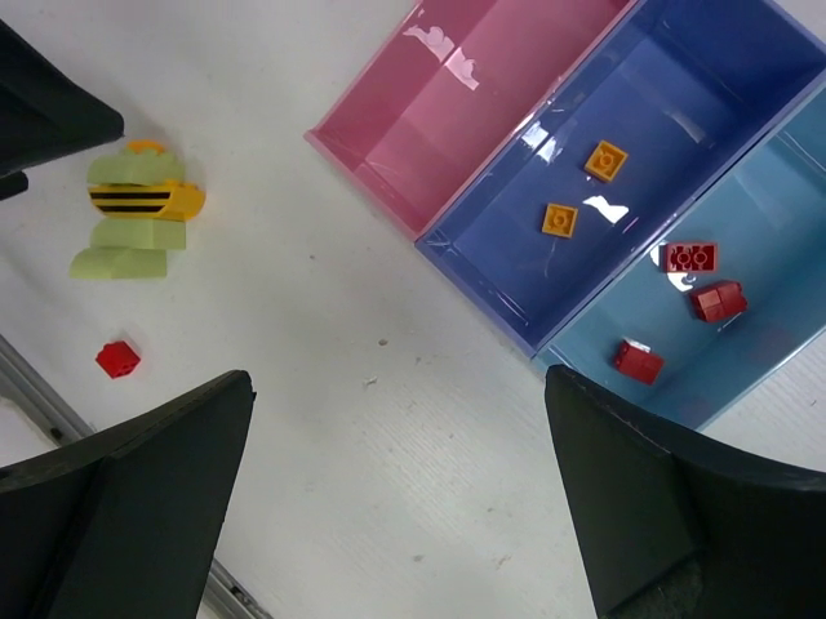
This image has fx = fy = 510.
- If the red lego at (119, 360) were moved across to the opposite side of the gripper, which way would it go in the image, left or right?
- Right
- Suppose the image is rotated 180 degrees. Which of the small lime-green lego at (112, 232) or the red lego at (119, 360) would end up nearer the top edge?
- The red lego
